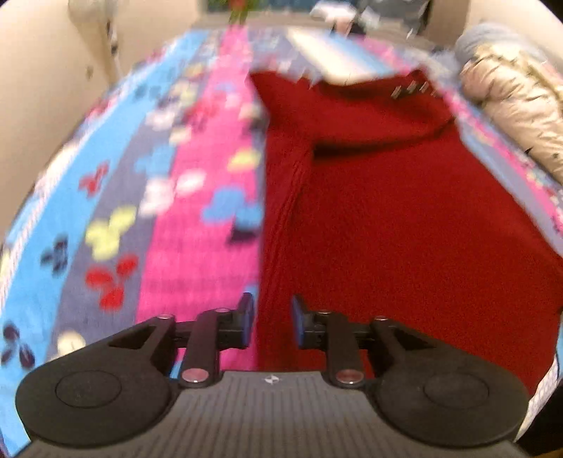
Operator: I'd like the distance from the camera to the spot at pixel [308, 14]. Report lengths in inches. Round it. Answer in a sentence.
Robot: The spot at pixel [308, 14] lies at roughly 60 inches from the camera.
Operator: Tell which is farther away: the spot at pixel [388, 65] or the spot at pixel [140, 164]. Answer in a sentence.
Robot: Of the spot at pixel [388, 65] and the spot at pixel [140, 164], the more distant from the viewpoint is the spot at pixel [388, 65].
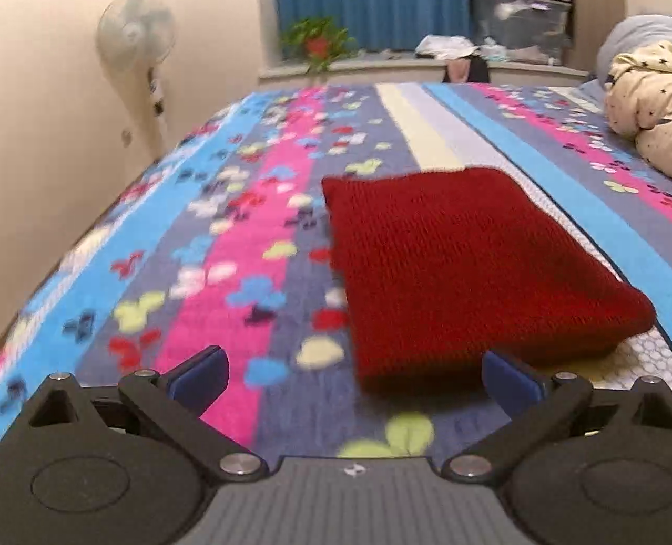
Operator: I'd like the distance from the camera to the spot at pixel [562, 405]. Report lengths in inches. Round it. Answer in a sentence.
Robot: The spot at pixel [562, 405] lies at roughly 3 inches from the camera.
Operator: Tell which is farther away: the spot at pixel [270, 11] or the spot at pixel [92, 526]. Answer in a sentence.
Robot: Of the spot at pixel [270, 11] and the spot at pixel [92, 526], the more distant from the viewpoint is the spot at pixel [270, 11].
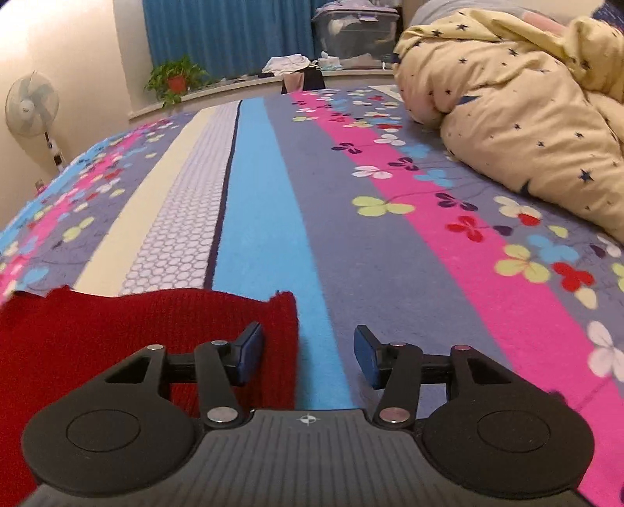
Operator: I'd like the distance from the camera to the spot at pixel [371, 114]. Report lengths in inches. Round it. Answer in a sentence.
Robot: The spot at pixel [371, 114] lies at roughly 31 inches from the camera.
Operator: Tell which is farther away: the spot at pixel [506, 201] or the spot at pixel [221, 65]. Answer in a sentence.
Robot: Of the spot at pixel [506, 201] and the spot at pixel [221, 65], the more distant from the viewpoint is the spot at pixel [221, 65].
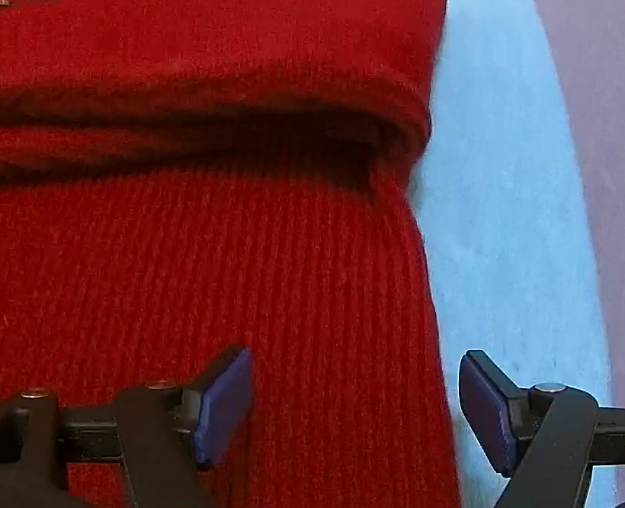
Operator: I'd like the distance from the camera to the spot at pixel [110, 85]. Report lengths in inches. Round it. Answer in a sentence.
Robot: The spot at pixel [110, 85] lies at roughly 9 inches from the camera.
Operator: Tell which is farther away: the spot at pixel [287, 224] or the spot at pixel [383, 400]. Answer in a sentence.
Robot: Of the spot at pixel [287, 224] and the spot at pixel [383, 400], the more distant from the viewpoint is the spot at pixel [287, 224].
